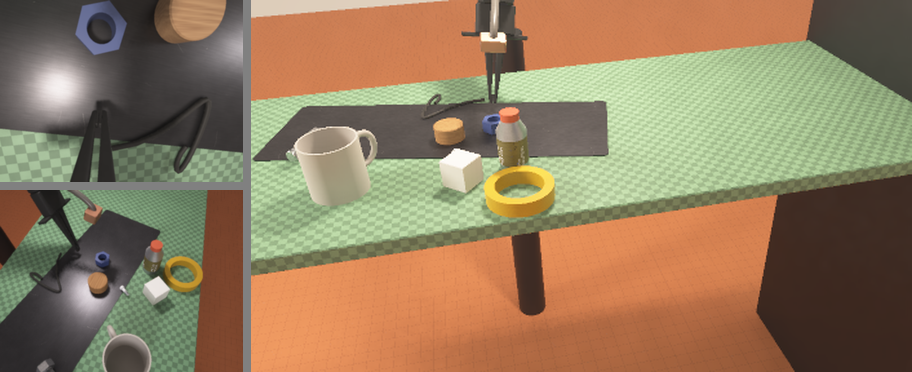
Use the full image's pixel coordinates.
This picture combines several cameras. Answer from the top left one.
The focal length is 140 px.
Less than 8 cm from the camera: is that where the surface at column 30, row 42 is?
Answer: No.
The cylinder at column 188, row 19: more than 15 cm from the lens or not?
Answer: No.
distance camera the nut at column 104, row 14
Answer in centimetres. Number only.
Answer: 11.5
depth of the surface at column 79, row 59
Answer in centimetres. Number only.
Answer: 13.3
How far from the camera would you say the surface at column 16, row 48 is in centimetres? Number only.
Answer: 11.7
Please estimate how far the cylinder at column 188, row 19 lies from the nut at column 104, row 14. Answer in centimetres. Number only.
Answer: 7.0
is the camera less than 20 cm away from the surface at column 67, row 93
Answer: Yes.
